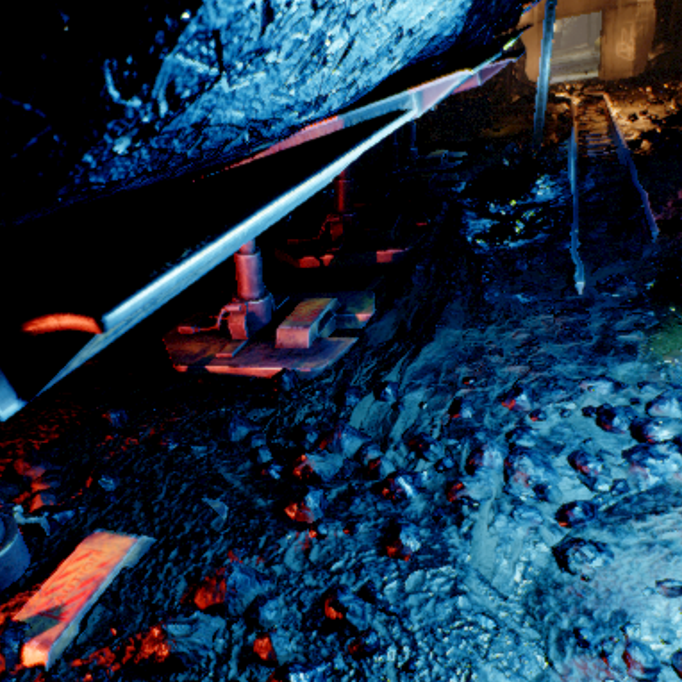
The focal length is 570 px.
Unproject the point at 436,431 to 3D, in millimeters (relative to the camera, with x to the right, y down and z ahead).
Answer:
(687, 662, 4107)

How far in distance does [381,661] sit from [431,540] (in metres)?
0.81

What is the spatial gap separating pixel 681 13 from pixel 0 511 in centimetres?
2492

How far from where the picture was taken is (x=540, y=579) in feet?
9.36

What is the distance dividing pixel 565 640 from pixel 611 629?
210mm

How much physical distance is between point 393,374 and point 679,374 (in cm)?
216

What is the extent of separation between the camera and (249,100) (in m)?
0.99

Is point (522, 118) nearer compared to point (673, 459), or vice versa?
point (673, 459)

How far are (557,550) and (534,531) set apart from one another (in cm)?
18

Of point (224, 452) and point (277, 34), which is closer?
point (277, 34)

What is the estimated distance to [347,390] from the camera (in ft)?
14.9

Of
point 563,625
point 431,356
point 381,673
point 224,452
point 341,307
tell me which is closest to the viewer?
point 381,673

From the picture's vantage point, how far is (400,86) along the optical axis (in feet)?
15.8

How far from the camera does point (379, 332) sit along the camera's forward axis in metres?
5.71

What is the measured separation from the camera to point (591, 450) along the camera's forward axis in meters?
3.73

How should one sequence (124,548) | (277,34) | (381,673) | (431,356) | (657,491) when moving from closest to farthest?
(277,34)
(381,673)
(124,548)
(657,491)
(431,356)

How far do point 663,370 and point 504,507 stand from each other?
2.00 m

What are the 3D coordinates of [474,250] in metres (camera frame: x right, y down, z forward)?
(1.69, -1.13, 7.43)

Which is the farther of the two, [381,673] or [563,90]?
[563,90]

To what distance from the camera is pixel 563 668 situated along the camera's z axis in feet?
7.84

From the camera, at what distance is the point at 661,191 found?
8.26m

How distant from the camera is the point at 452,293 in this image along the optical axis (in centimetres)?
632

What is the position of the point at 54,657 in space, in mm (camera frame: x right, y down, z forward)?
(-1340, 1486, 2551)
